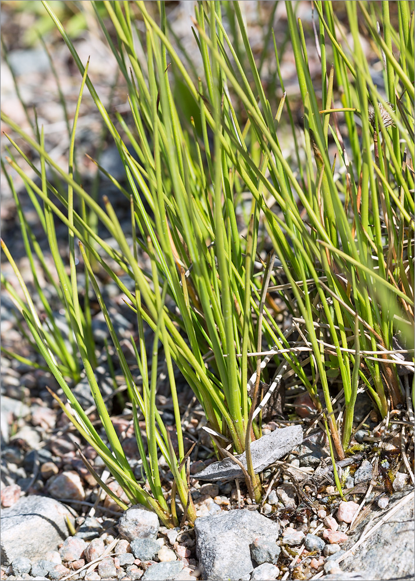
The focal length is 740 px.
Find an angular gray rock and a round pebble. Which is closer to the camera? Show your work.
Angular gray rock: at (258, 453), depth ≈ 30.9 cm
Round pebble: at (67, 486), depth ≈ 36.2 cm
Compare the depths: 30.9 < 36.2
Answer: angular gray rock
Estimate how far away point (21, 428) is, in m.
0.414
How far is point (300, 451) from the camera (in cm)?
32.1
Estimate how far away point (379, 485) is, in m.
0.301
